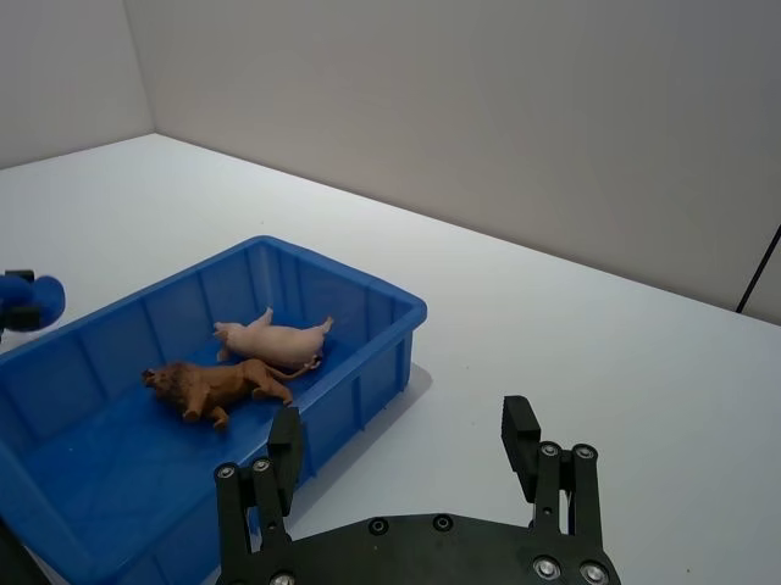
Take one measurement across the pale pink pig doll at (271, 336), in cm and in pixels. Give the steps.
Physical size ≈ 8.5 cm
Edge pixels: (215, 330), (322, 343)
Apparent size = √((322 − 215)² + (343 − 330)²) = 108 px
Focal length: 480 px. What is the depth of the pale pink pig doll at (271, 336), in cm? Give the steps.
Depth = focal length × physical size ÷ apparent size = 480 × 8.5 ÷ 108 = 37.8 cm
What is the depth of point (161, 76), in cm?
84.8
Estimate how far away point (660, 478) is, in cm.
30.5
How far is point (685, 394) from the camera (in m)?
0.37
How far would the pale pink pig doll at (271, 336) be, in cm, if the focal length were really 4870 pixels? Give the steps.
Depth = focal length × physical size ÷ apparent size = 4870 × 8.5 ÷ 108 = 383.3 cm
